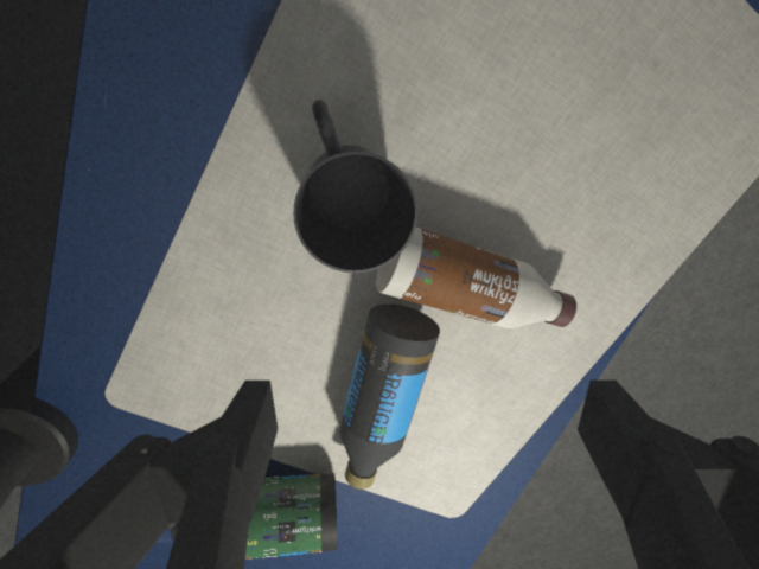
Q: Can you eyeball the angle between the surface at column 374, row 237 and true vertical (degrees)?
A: ~5 deg
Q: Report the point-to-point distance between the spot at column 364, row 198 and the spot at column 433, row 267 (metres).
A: ~0.080 m
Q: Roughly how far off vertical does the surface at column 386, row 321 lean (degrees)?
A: ~0 deg
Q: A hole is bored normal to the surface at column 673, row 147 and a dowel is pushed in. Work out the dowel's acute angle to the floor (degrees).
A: ~90 deg
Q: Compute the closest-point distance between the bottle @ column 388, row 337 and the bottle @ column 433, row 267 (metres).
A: ~0.017 m
